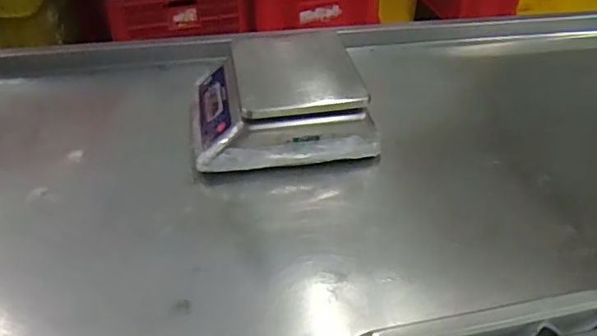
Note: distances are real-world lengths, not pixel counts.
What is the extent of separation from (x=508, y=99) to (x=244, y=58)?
498 mm

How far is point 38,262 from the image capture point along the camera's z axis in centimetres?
71.2

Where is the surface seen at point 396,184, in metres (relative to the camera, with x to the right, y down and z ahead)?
(0.146, 0.024, 0.816)

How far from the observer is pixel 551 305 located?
0.366 metres

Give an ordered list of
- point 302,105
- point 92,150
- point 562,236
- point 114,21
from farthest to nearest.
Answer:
1. point 114,21
2. point 92,150
3. point 302,105
4. point 562,236

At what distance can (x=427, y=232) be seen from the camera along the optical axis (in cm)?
72.9

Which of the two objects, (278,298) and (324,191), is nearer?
(278,298)

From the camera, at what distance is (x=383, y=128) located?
37.16 inches

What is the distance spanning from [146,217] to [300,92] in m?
0.297

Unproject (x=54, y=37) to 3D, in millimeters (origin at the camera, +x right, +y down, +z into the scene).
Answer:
(-863, -461, 1940)

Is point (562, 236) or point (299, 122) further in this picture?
point (299, 122)

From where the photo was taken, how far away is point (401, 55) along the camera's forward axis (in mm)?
1131

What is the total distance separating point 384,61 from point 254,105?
0.414m

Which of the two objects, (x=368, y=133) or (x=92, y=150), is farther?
(x=92, y=150)

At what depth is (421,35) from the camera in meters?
1.244

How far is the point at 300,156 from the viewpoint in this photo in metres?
0.815

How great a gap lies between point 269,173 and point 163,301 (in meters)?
0.266

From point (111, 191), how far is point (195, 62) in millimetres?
416

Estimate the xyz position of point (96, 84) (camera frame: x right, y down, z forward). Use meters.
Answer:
(-0.425, -0.176, 1.154)

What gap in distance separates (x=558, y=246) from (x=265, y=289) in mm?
372

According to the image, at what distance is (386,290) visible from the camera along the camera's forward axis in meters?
0.649

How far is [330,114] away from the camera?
811mm

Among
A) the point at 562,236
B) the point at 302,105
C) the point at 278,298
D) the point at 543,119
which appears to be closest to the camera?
the point at 278,298
